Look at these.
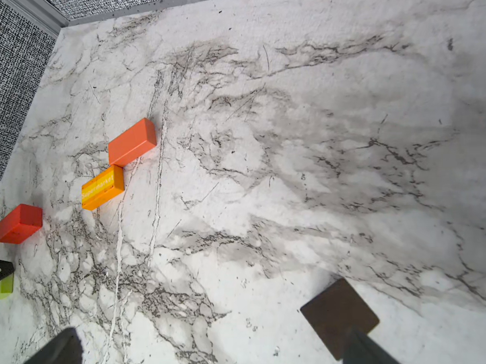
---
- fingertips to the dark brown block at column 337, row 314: 4 inches
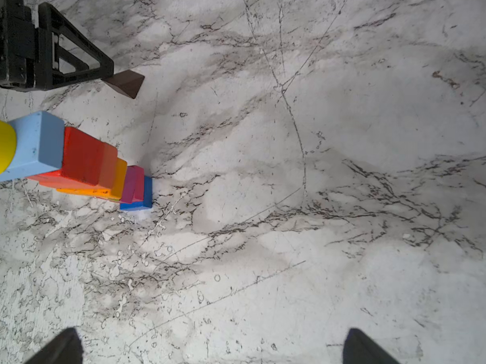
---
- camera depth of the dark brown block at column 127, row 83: 11 inches
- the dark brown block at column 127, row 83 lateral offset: Left 4 inches
